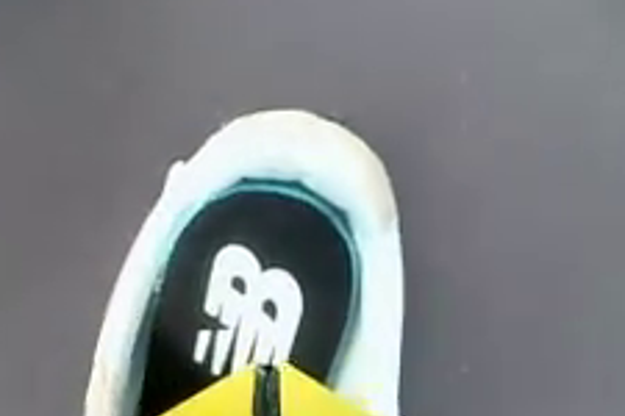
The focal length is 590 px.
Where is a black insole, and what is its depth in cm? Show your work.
Position in the image: (273, 256)
Opposite edges: (154, 299), (348, 316)
Apparent span = √((348 - 154)² + (316 - 299)²) = 195 px
True span ≈ 5.5 cm
Distance from the camera = focal length · true span / apparent span = 590 · 5.5 / 195 = 16.6 cm
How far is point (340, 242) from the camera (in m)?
0.156
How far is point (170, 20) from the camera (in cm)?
27.9
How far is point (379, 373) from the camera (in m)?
0.155
